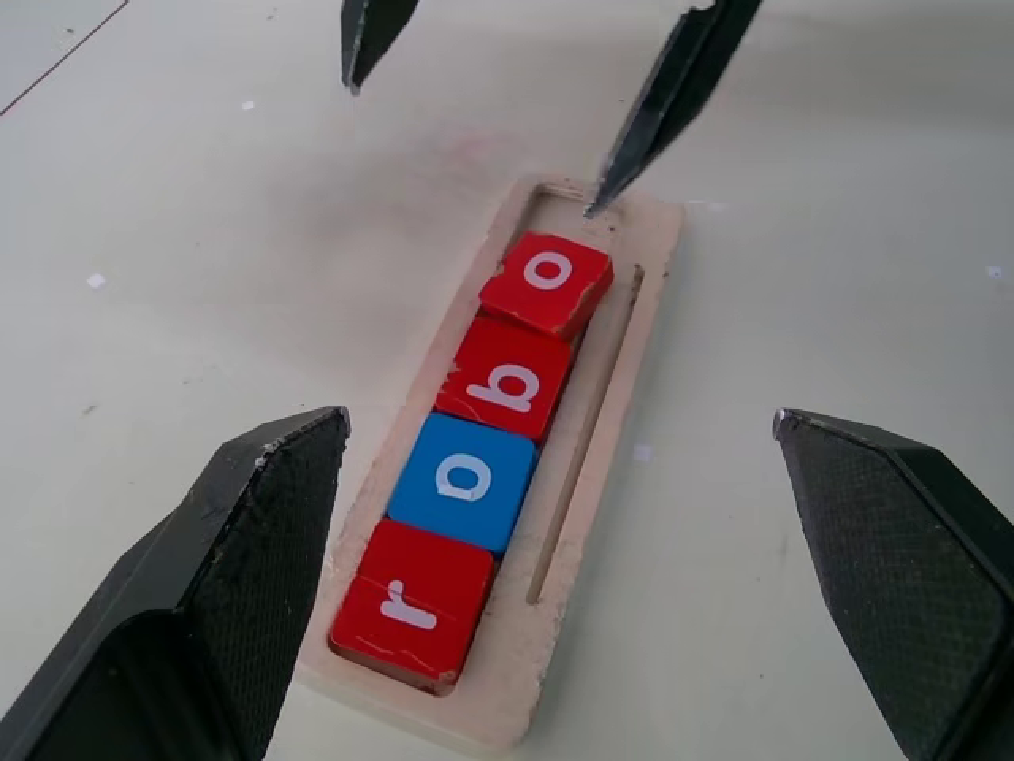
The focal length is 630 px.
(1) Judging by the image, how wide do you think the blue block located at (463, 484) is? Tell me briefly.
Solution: Maybe 31 mm.
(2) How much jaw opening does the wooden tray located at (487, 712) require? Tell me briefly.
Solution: It measures about 60 mm.
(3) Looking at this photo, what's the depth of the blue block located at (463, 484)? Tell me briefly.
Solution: I'd estimate 159 mm.
